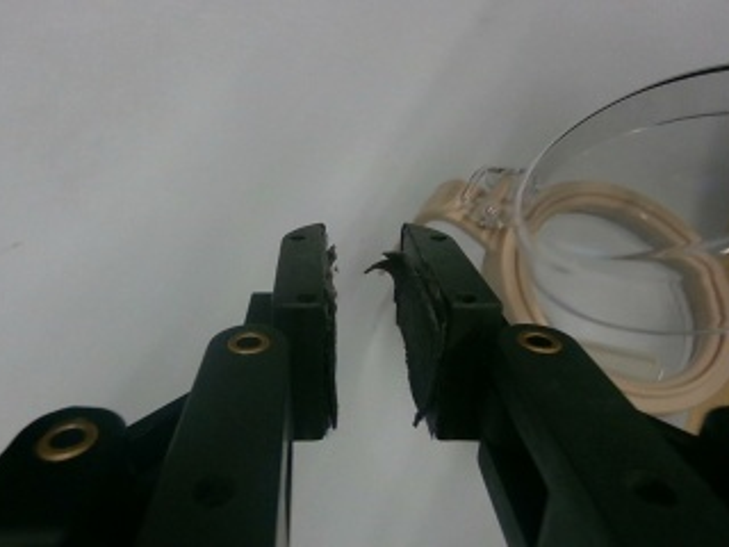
Please estimate how far the spot at [392, 370] lies from the small hinge @ [486, 188].
Answer: approximately 0.103 m
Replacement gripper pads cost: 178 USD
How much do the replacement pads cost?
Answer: The replacement gripper pads cost 178 USD.
Which of these is closer to the viewer: the small hinge @ [486, 188] or the white table @ [74, 149]?
Answer: the small hinge
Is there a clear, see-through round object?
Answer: Yes, on the right.
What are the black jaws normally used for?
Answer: Gripping and holding objects.
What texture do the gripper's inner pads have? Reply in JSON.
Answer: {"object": "gripper inner pads", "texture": "ragged and torn"}
